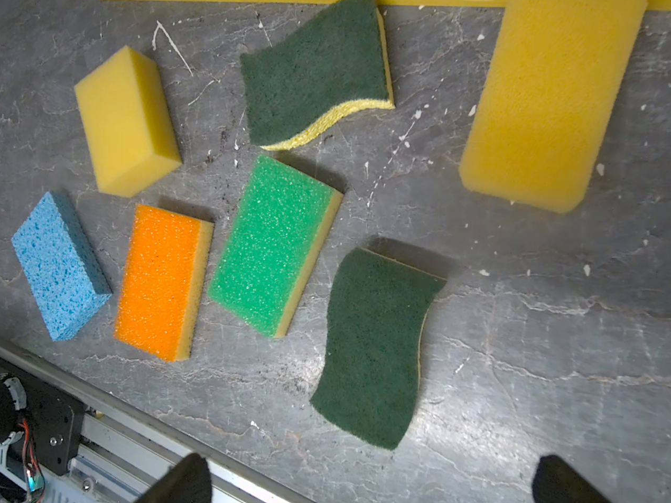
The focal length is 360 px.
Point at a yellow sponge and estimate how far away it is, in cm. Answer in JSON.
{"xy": [570, 25], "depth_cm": 19.5}
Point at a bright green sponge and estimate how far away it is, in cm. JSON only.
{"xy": [288, 206], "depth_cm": 25.8}
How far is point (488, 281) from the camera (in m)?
0.232
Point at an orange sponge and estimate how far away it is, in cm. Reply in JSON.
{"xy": [168, 252], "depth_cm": 29.7}
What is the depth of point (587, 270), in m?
0.214
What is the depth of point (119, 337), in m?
0.313
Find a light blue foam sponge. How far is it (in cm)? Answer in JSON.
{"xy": [55, 254], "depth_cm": 35.1}
